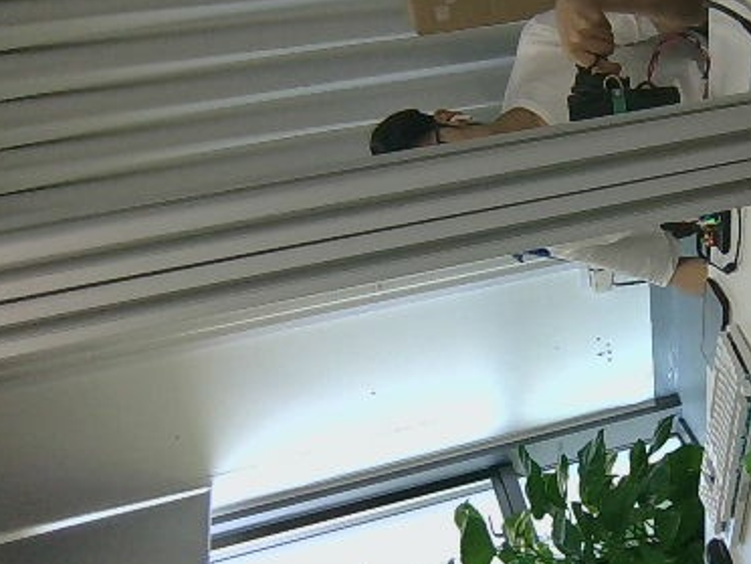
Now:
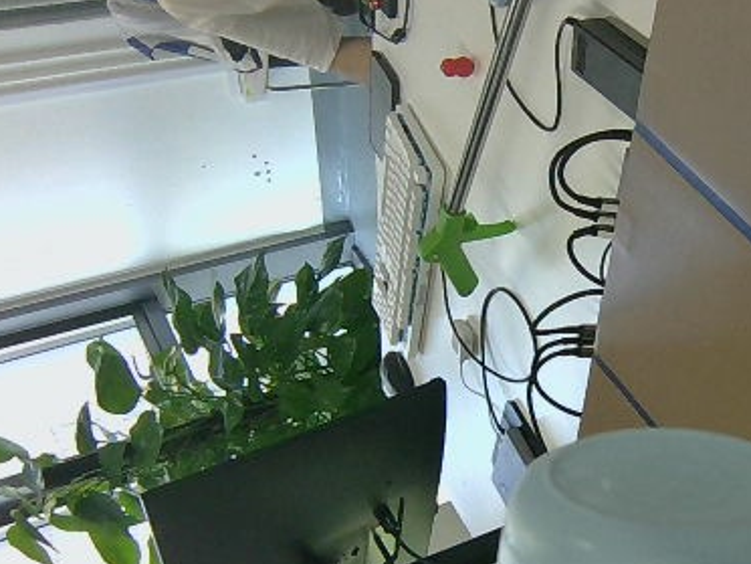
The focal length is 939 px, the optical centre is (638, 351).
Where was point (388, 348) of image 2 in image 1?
[711, 535]
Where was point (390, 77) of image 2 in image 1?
[721, 300]
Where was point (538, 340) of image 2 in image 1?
out of view
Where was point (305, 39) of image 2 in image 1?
[650, 260]
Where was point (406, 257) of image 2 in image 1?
[731, 459]
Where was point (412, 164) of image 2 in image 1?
[739, 378]
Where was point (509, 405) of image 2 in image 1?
out of view
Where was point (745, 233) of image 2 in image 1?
out of view
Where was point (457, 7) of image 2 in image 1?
out of view
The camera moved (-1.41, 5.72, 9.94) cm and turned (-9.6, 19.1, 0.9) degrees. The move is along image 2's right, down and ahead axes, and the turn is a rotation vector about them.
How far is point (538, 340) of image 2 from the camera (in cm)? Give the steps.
In image 1: out of view, so can't triangulate
Depth ≈ 110.2 cm
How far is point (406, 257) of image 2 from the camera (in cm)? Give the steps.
In image 1: (731, 459)
Lens distortion: small
Without the rotation = (731, 459) rotated by (9.6, -19.1, -0.9) degrees = (414, 301)
Shift in y = 301 − 257 = 44 px
Pixels from centre = 301 − 351 = -50 px
Depth = (focal length × move down − pixels from centre × move ahead) / shift = (939 × 5.72 − (-50) × 9.94) / 44 = (5371.08 − (-497)) / 44 = 5868.08 / 44 = 133.4 cm
